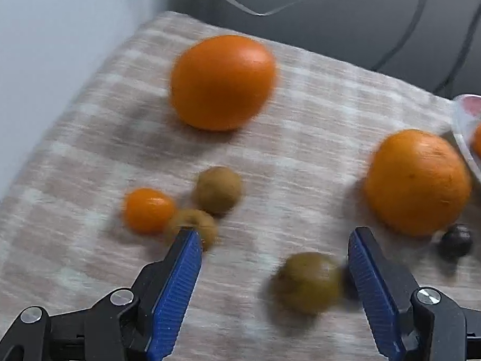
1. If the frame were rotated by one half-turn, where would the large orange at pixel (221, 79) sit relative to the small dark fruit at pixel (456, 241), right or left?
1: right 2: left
1
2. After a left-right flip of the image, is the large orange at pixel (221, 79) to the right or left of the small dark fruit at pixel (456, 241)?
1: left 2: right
2
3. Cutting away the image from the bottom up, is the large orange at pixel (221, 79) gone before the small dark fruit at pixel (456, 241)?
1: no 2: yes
1
